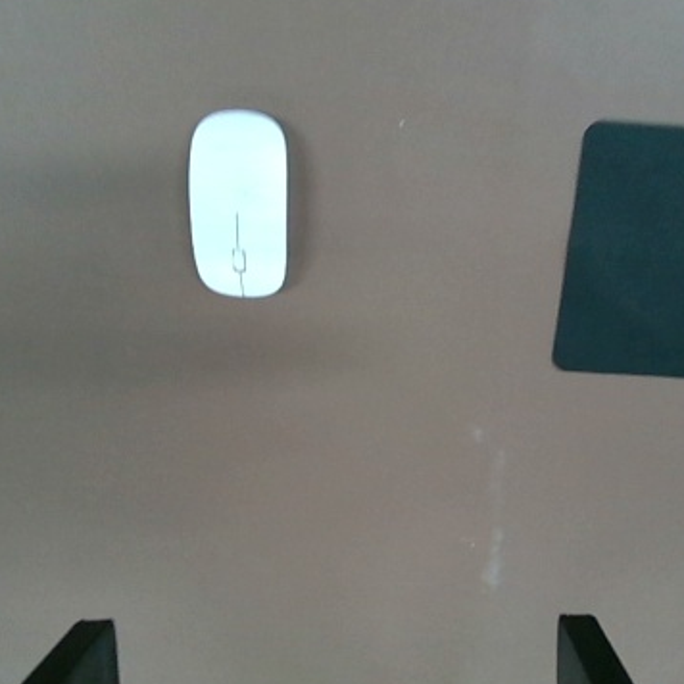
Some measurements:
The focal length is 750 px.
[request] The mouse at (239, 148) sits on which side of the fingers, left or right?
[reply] I'd say left.
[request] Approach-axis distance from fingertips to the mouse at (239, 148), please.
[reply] Approximately 285 millimetres.
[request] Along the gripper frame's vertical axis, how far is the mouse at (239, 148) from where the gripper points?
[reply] It's 154 millimetres up.
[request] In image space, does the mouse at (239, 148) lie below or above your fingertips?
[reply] The mouse at (239, 148) appears above the fingertips in the 2D image.
